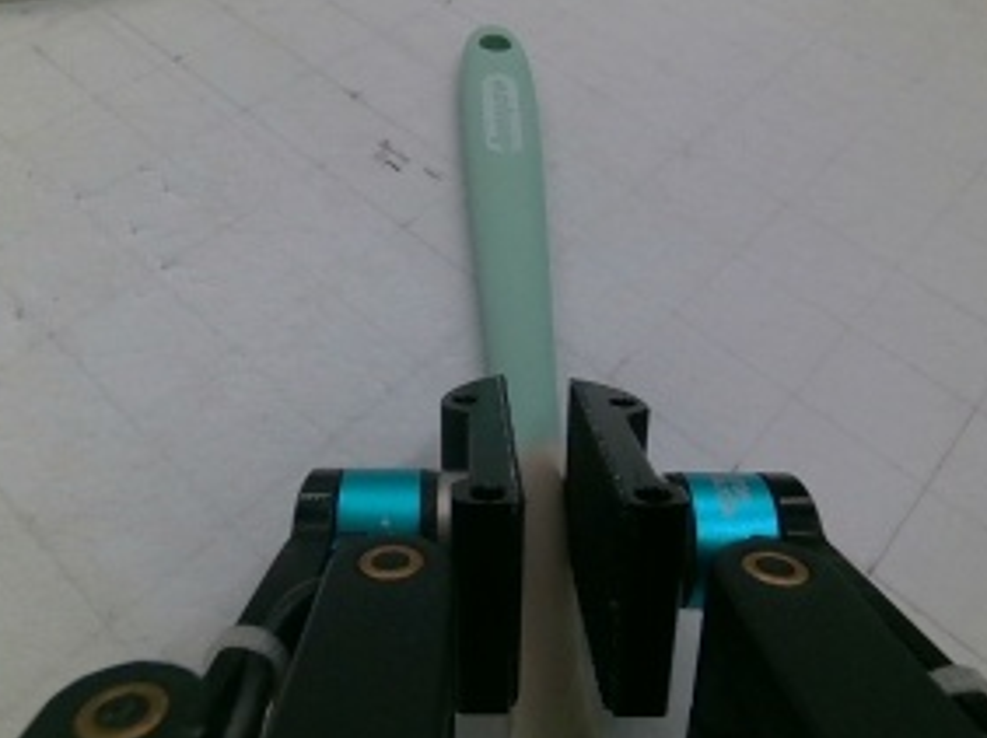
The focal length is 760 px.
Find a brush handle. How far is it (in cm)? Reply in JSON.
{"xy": [498, 99], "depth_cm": 15.3}
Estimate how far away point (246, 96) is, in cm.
15.9
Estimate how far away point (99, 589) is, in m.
0.103
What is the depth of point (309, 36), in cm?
17.1
